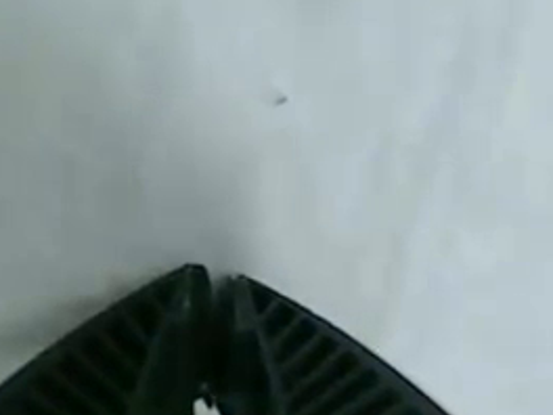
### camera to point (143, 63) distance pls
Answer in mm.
approx. 133 millimetres

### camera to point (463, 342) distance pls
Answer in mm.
approx. 167 millimetres

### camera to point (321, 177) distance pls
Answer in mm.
approx. 144 millimetres

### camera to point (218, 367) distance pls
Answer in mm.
approx. 132 millimetres

